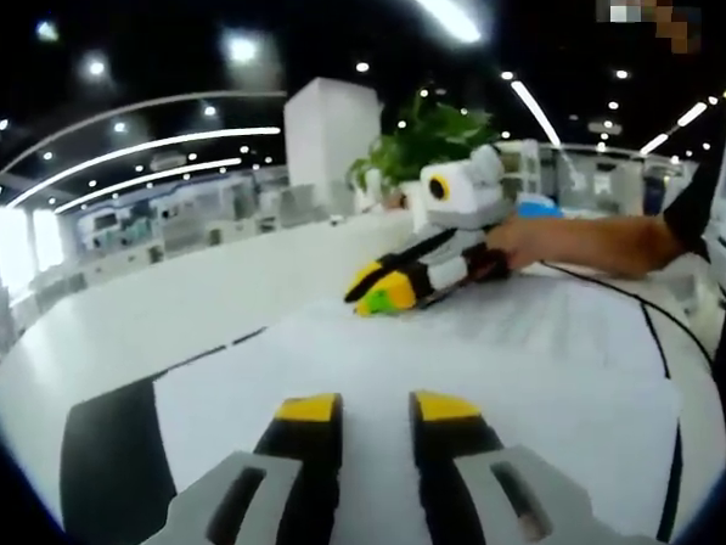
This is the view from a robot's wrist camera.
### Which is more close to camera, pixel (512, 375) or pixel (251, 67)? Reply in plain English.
Comparing pixel (512, 375) with pixel (251, 67), the nearer to the camera is pixel (512, 375).

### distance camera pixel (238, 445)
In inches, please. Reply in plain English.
The depth of pixel (238, 445) is 3.9 in.

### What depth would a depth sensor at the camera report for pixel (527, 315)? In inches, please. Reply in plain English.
The estimated depth of pixel (527, 315) from the camera is 7.5 in.

